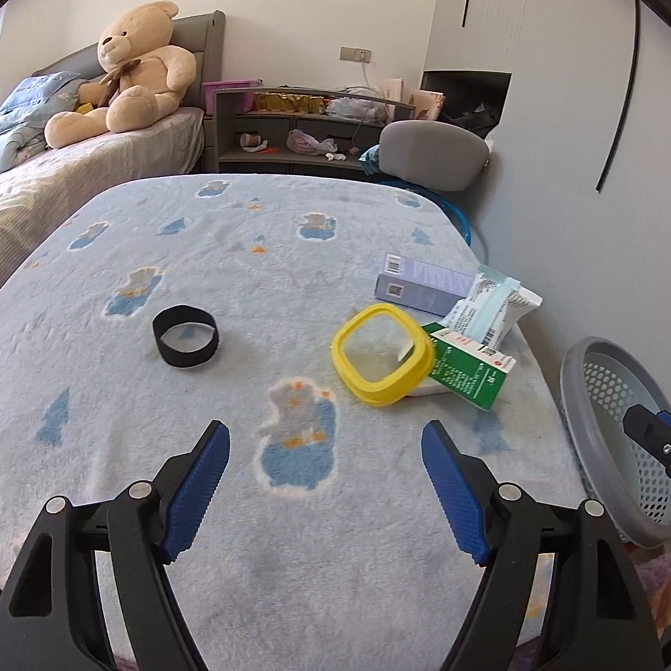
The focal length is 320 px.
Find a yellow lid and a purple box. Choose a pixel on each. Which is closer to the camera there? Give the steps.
Yellow lid: at (382, 392), depth: about 21.0 cm
Purple box: at (411, 283), depth: about 29.0 cm
Depths: 21.0 < 29.0
Closer: yellow lid
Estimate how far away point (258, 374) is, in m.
0.236
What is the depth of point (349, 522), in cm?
17.1
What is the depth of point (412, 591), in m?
0.142
